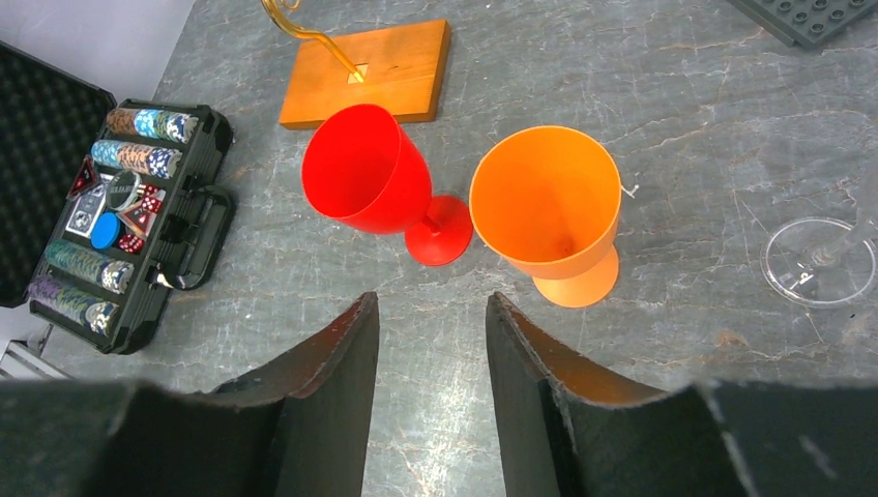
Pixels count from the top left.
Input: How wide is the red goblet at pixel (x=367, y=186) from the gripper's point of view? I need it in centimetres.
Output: 7.3 centimetres
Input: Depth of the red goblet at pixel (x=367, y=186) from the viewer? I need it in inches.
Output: 14.4 inches
